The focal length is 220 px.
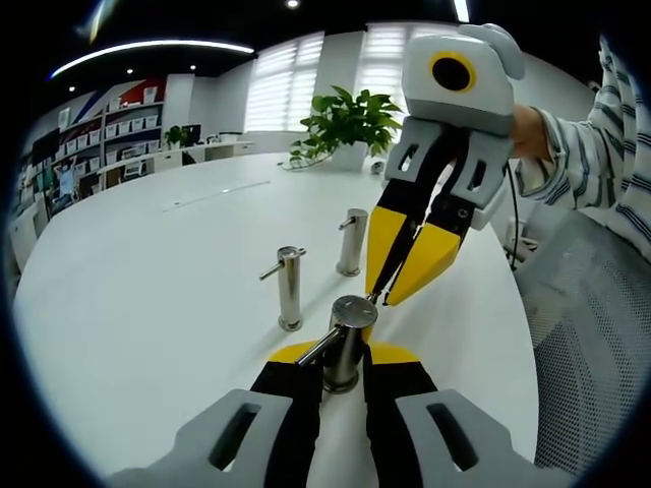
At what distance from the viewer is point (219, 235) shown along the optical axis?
25.3 cm

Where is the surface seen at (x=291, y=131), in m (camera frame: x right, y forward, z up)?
(-0.739, 2.934, 1.813)

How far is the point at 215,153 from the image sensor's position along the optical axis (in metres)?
2.976

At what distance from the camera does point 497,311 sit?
18.4 cm

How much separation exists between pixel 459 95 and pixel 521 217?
7.735ft

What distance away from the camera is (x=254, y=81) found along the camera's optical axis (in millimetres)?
2957

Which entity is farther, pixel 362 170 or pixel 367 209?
pixel 362 170

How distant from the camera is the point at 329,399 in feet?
0.341

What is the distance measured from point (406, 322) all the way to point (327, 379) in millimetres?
89

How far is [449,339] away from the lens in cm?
15.2

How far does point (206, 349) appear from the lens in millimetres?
116

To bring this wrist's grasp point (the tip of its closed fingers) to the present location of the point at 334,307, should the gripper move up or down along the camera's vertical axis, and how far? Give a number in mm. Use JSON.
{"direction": "up", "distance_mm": 33}

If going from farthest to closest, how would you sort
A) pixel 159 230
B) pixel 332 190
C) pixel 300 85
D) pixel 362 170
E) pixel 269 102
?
pixel 269 102 → pixel 300 85 → pixel 362 170 → pixel 332 190 → pixel 159 230

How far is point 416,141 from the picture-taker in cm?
12.4

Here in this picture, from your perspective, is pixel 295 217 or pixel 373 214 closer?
pixel 373 214

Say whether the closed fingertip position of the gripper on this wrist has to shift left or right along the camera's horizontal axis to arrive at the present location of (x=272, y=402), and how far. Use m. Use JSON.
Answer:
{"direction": "left", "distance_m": 0.025}

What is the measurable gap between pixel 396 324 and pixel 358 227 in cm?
9.1

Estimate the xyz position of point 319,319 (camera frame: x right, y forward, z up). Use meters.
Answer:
(-0.015, 0.161, -0.055)

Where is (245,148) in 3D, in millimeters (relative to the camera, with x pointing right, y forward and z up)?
(-1412, 2790, 1506)

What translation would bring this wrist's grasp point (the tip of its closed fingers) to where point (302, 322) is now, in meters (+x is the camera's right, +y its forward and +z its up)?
(-0.031, 0.040, 0.002)

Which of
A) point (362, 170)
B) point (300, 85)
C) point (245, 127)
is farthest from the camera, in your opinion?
point (245, 127)

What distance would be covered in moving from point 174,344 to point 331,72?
323.3 centimetres

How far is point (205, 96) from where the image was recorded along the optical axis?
11.685 feet

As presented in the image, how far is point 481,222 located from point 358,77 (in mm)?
2922

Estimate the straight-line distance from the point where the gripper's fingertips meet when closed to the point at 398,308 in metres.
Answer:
0.083

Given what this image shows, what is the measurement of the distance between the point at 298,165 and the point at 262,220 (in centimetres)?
52.0

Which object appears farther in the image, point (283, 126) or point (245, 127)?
point (245, 127)
